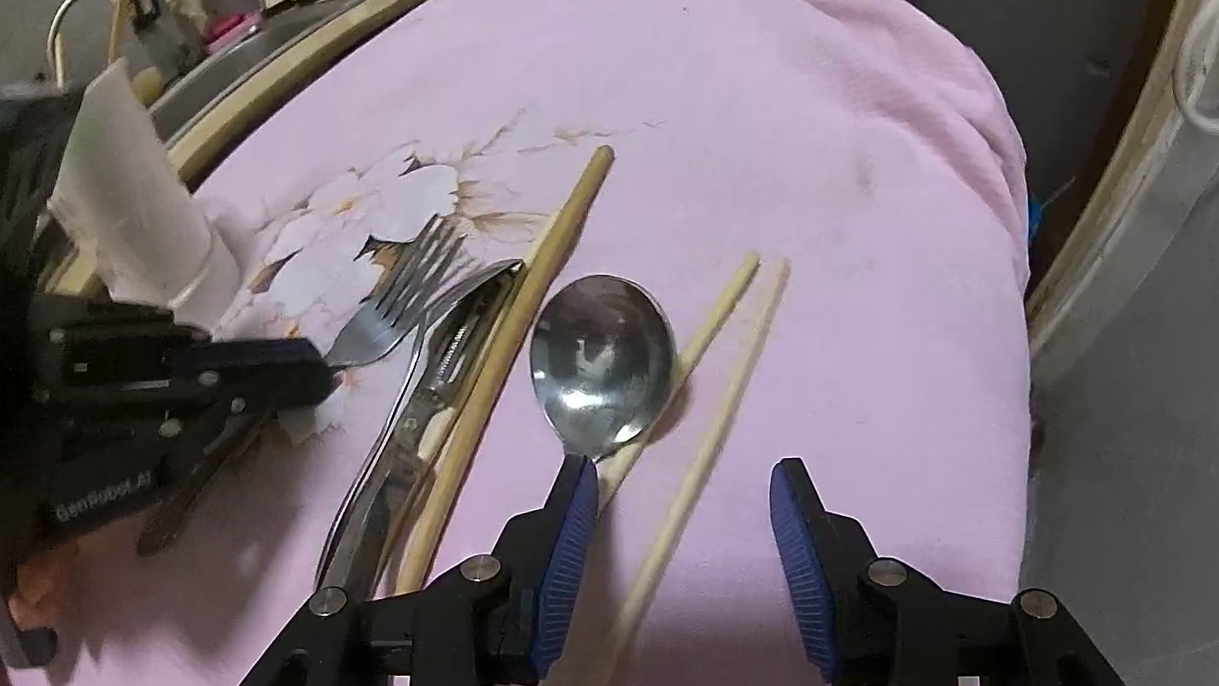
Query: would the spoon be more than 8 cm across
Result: no
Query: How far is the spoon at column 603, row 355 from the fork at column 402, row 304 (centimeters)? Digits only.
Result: 9.5
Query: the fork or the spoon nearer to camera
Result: spoon
